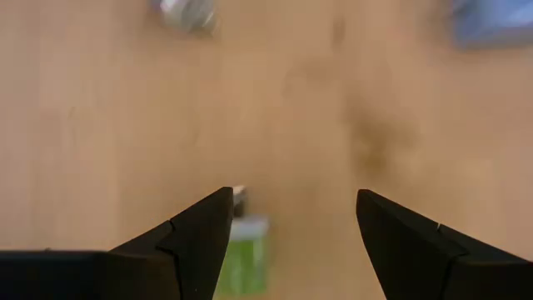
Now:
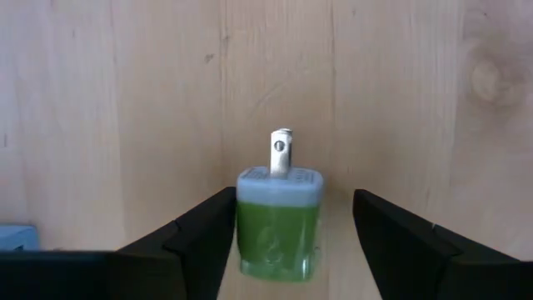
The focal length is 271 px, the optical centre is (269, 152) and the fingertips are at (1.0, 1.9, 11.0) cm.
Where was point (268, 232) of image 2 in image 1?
[231, 258]
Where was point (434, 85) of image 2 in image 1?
[333, 152]
